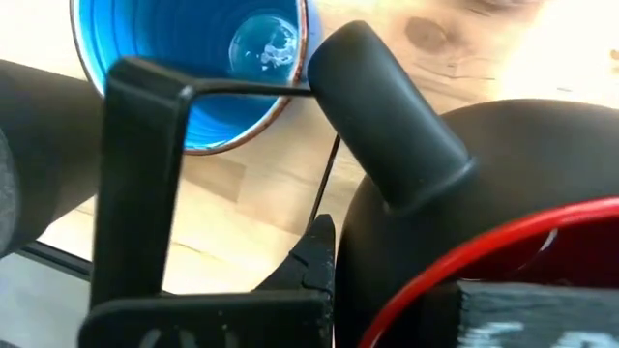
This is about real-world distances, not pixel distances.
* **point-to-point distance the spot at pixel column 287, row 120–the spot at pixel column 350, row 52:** 0.14 m
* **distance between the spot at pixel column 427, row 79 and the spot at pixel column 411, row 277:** 0.16 m
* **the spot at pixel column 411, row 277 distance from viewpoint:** 0.06 m
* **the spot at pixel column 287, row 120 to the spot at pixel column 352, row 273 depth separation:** 0.13 m
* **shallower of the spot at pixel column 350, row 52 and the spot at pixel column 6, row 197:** The spot at pixel column 350, row 52
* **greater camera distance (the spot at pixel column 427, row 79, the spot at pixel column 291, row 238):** The spot at pixel column 291, row 238
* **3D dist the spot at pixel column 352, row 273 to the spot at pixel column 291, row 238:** 0.16 m
